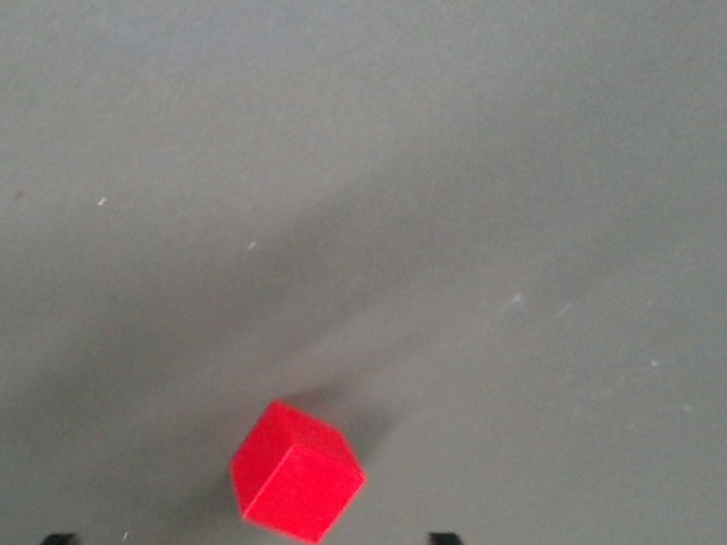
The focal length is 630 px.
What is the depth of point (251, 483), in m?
0.227
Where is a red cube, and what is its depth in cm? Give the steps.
Location: (298, 474)
Endpoints: (245, 442), (343, 509)
Span in the image = √((343 − 245)² + (509 − 442)²) = 119 px
True span ≈ 4.4 cm
Distance = focal length × true span / span in the image = 630 × 4.4 / 119 = 23.3 cm
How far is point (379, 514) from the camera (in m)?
0.277
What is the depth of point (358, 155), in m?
0.216
